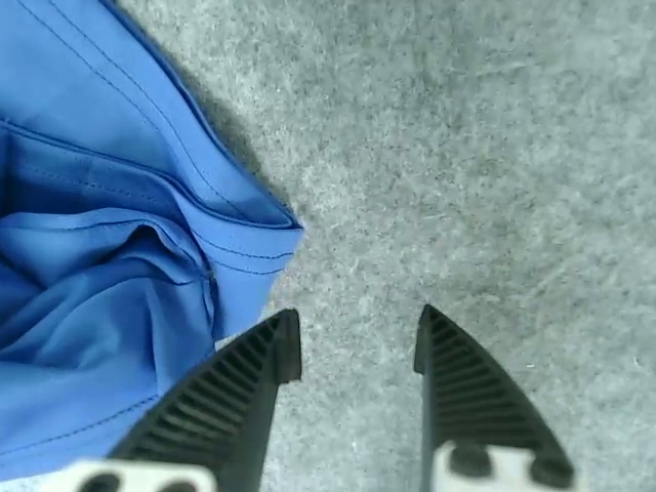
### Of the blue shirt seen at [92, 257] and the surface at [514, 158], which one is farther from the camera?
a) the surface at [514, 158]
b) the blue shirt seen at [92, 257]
a

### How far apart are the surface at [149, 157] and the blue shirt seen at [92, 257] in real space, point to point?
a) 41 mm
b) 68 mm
a

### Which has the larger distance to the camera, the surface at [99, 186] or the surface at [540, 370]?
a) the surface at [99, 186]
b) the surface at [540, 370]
b

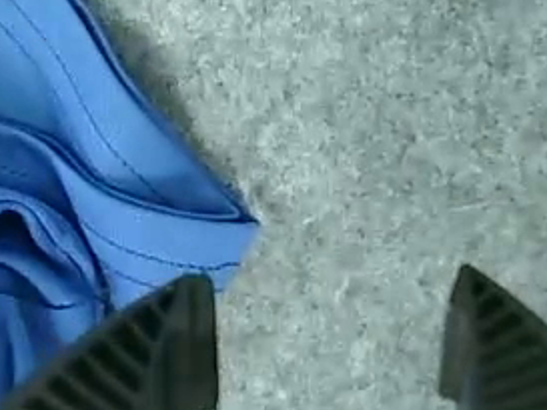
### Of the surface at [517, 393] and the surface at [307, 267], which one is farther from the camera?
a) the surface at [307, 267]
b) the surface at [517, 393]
a

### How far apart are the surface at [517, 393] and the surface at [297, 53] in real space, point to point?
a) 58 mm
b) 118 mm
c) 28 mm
b

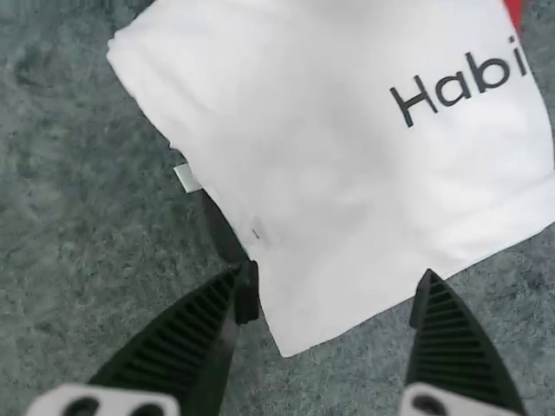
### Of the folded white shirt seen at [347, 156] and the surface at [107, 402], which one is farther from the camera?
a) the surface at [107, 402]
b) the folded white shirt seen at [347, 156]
b

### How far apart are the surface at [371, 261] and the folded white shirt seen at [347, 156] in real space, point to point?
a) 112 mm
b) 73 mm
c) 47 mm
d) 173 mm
c

